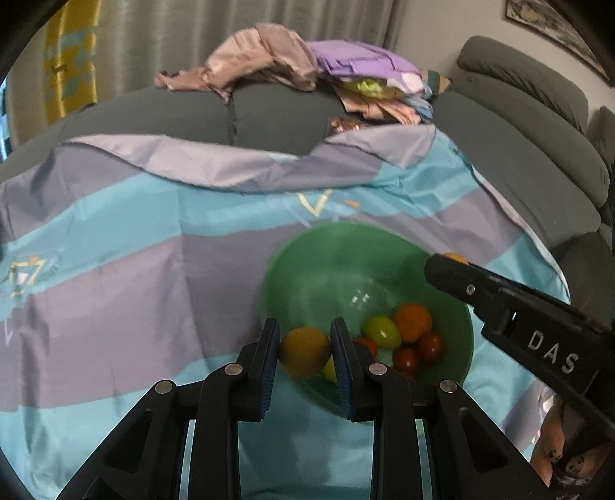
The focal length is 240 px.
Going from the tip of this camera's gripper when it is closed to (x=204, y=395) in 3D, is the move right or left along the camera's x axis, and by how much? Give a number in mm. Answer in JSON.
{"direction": "left", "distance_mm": 32}

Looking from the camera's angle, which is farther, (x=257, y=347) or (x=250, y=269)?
(x=250, y=269)

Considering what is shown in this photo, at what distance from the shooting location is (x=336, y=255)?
26.8cm

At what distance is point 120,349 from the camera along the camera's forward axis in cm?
18.6

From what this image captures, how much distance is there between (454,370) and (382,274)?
0.146 metres

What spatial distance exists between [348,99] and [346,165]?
0.217 m

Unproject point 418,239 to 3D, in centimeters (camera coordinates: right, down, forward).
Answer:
(20.1, -4.3, 38.7)

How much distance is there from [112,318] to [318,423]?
25.3 centimetres

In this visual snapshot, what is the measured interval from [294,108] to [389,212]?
12.33 inches

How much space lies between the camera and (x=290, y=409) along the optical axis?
0.181m

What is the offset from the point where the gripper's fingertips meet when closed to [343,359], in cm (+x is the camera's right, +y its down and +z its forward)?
(1.5, 0.3, -4.4)

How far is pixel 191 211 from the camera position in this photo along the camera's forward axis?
0.341 m

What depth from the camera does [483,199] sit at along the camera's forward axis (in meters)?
0.434

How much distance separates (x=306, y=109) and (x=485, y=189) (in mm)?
473

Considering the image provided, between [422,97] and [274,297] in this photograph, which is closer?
[274,297]

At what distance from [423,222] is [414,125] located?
0.245 metres

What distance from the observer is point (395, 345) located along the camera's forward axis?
0.222 meters

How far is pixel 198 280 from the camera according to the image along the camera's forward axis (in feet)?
0.763

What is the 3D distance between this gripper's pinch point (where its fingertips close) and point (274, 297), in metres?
0.077

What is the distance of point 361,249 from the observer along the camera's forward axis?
0.881ft

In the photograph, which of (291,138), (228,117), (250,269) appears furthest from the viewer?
(291,138)

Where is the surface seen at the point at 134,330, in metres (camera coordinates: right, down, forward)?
(-0.189, 0.073, 0.203)

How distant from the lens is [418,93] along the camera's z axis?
42.8 cm

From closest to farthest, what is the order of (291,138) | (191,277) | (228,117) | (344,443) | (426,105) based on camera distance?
(344,443) → (191,277) → (228,117) → (291,138) → (426,105)

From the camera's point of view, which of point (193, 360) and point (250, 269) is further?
point (250, 269)

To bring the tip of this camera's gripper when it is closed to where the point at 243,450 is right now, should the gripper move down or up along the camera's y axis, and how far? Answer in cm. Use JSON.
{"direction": "down", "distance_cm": 11.2}

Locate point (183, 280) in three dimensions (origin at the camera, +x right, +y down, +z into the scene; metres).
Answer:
(-0.128, 0.018, 0.224)
